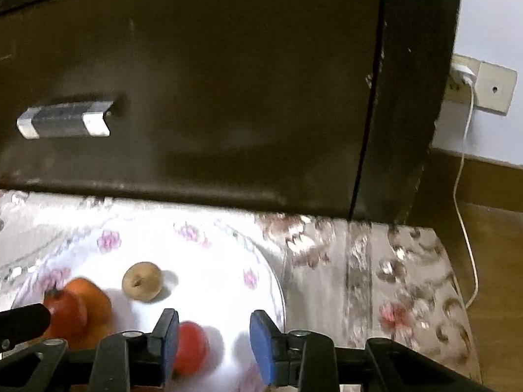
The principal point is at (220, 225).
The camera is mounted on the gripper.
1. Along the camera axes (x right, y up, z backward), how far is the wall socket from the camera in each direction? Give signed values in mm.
493, 253, -463
